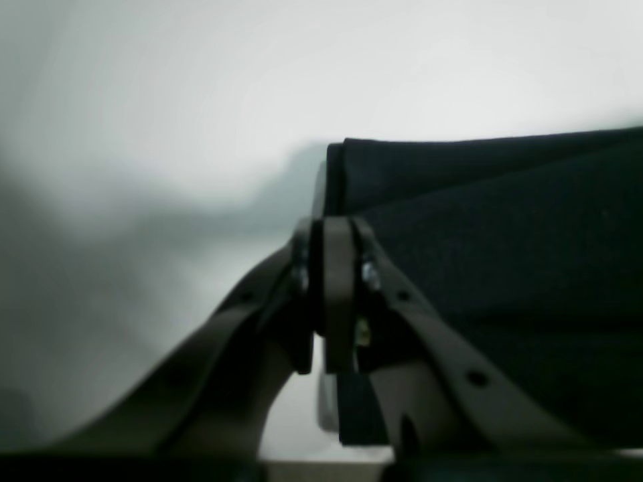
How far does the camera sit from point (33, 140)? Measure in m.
The range from the camera to point (33, 140) is 0.272 m.
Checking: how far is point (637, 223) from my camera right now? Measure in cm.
The camera is separated from point (637, 223) by 19.5 cm.
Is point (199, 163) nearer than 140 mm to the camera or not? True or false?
False
